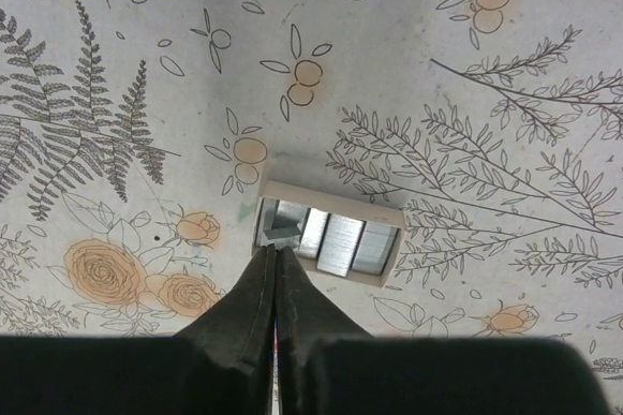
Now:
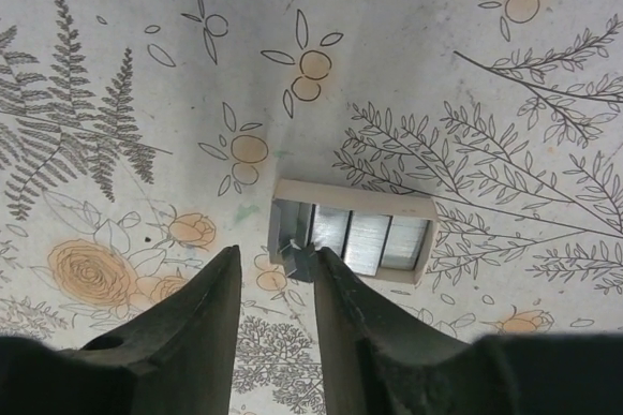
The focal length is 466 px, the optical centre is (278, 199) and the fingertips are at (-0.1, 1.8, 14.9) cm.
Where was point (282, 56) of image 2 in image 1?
[279, 65]
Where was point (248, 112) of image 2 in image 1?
[249, 116]
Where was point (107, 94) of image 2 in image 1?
[123, 102]
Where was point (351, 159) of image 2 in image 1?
[342, 159]
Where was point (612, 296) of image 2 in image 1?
[592, 289]
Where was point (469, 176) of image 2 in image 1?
[450, 173]
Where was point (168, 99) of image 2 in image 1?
[178, 105]
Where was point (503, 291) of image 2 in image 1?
[489, 285]
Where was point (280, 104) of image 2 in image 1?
[277, 109]
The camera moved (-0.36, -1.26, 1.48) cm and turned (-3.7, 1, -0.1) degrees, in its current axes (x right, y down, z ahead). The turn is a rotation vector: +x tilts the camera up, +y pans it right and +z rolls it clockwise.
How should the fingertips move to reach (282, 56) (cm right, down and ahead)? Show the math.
In image 1: (279, 65)
Lens distortion: small
Without the rotation = (279, 65) rotated by (3.7, -1, 0.1) degrees = (271, 32)
Shift in y = 32 − 56 = -24 px
Pixels from centre = 32 − 199 = -167 px
Depth = (focal length × move down − pixels from centre × move ahead) / shift = (466 × (-1.26) − (-167) × 1.48) / (-24) = (-587.16 − (-247.16)) / (-24) = -340 / (-24) = 14.2 cm
Right of the camera = (x − centre x) × depth / focal length = (282 − 278) × 14.2 / 466 = 0.1 cm
Down from the camera = (y − centre y) × depth / focal length = (56 − 199) × 14.2 / 466 = -4.4 cm
Offset = (right, down, depth) − fingertips = (0.1, -4.4, 14.2) − (-0.1, 1.8, 14.9) = (0.2, -6.2, -0.7) cm
Would the fingertips close on that exact spot? no
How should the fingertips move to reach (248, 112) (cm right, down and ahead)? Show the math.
In image 1: (249, 116)
Lens distortion: small
Without the rotation = (249, 116) rotated by (3.7, -1, 0.1) degrees = (241, 84)
Shift in y = 84 − 112 = -28 px
Pixels from centre = 84 − 199 = -115 px
Depth = (focal length × move down − pixels from centre × move ahead) / shift = (466 × (-1.26) − (-115) × 1.48) / (-28) = (-587.16 − (-170.2)) / (-28) = -416.96 / (-28) = 14.9 cm
Right of the camera = (x − centre x) × depth / focal length = (248 − 278) × 14.9 / 466 = -1.0 cm
Down from the camera = (y − centre y) × depth / focal length = (112 − 199) × 14.9 / 466 = -2.8 cm
Offset = (right, down, depth) − fingertips = (-1.0, -2.8, 14.9) − (-0.1, 1.8, 14.9) = (-0.9, -4.6, 0.0) cm
Would the fingertips close on that exact spot? no
